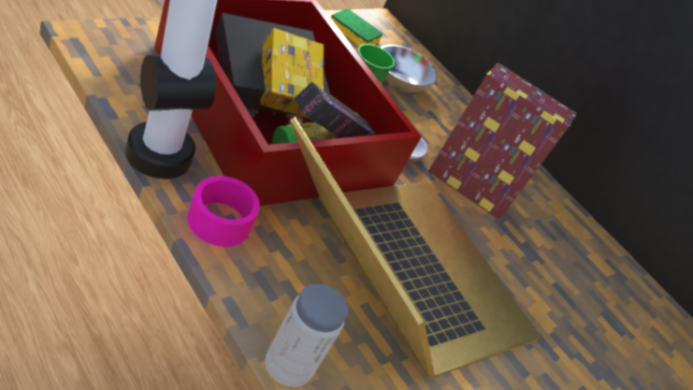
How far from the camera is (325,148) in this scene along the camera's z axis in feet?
3.46

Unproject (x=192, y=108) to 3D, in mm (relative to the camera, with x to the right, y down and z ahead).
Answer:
(-217, -122, 983)

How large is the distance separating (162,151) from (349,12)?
70.7 cm

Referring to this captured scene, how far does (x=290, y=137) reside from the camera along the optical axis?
1.13m

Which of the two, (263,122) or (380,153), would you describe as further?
(263,122)

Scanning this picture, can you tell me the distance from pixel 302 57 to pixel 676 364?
2.681 feet

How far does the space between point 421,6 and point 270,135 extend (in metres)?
0.63

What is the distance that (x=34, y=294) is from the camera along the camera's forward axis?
65.73 inches

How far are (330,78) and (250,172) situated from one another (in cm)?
37.3

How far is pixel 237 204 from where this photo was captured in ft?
3.45

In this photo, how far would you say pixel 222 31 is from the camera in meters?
1.20

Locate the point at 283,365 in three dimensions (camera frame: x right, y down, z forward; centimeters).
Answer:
(-7.6, 20.6, 84.9)

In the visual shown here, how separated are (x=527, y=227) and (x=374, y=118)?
35.5 cm

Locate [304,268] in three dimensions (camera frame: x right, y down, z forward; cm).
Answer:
(-6.2, 10.8, 102.5)

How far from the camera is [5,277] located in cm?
167.3

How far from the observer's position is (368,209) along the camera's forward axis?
1149mm

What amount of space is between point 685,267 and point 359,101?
0.67m

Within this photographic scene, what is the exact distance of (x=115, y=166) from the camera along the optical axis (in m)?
2.05

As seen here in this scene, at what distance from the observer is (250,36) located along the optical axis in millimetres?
1203
